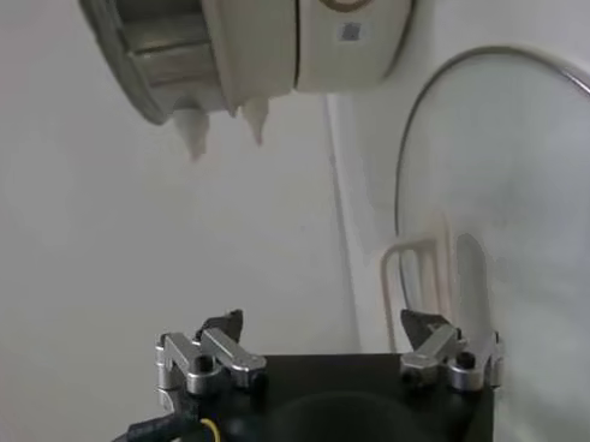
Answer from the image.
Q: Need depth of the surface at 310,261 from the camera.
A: 69.5 cm
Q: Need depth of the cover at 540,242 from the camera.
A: 19.2 cm
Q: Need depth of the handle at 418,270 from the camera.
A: 35.6 cm
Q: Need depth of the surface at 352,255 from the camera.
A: 64.9 cm
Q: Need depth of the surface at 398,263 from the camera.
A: 42.1 cm
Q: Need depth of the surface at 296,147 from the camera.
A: 67.3 cm
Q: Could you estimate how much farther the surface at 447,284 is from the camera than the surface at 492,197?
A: 7.6 cm
